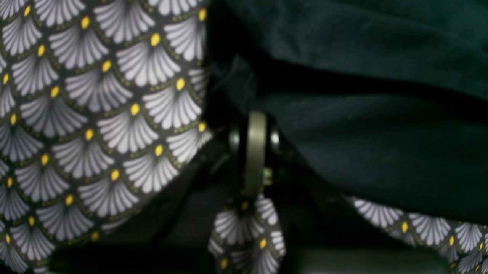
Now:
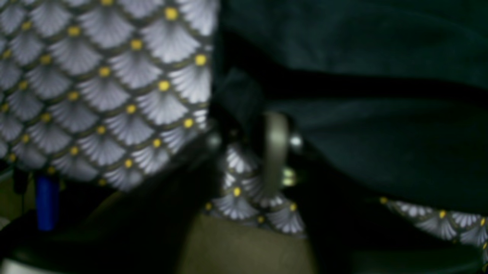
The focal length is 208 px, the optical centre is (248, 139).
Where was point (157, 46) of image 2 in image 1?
[110, 136]
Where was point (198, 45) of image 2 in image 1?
[157, 138]
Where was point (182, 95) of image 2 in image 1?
[134, 187]
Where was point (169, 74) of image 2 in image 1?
[121, 165]
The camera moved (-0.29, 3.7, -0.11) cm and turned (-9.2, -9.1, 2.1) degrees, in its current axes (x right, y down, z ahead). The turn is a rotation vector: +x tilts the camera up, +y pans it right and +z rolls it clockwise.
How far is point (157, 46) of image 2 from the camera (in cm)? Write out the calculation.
In image 1: (110, 136)
Lens distortion: small
With the camera's turn undone = (110, 136) rotated by (9.2, 9.1, -2.1) degrees = (151, 108)
Disparity in y = 108 - 46 = 62 px
Pixels from centre = 108 - 139 = -31 px
Depth = (focal length × move down - pixels from centre × move ahead) / disparity = (208 × 3.7 - (-31) × (-0.11)) / 62 = (769.6 - 3.41) / 62 = 766.19 / 62 = 12.4 cm
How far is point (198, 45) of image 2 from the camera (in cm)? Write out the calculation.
In image 1: (157, 138)
Lens distortion: small
With the camera's turn undone = (157, 138) rotated by (9.2, 9.1, -2.1) degrees = (193, 108)
Disparity in y = 108 - 45 = 63 px
Pixels from centre = 108 - 139 = -31 px
Depth = (focal length × move down - pixels from centre × move ahead) / disparity = (208 × 3.7 - (-31) × (-0.11)) / 63 = (769.6 - 3.41) / 63 = 766.19 / 63 = 12.2 cm
